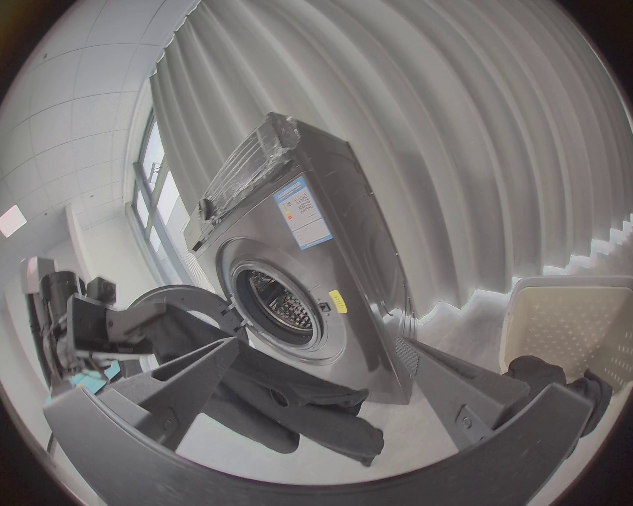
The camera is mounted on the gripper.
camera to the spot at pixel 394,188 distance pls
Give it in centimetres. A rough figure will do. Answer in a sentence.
The camera is separated from the spot at pixel 394,188 by 58 centimetres.
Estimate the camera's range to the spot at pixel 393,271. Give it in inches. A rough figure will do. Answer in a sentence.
The distance between the lens and the spot at pixel 393,271 is 20 inches.
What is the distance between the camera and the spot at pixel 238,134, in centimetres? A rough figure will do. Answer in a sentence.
The spot at pixel 238,134 appears at a camera distance of 74 centimetres.
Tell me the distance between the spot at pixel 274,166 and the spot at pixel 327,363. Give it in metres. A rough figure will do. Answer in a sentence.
The segment joining the spot at pixel 274,166 and the spot at pixel 327,363 has a length of 0.52 metres.
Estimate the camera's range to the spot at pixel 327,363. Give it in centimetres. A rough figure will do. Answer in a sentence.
From where the picture was taken, the spot at pixel 327,363 is about 45 centimetres away.
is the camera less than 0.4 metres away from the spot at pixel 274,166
Yes.
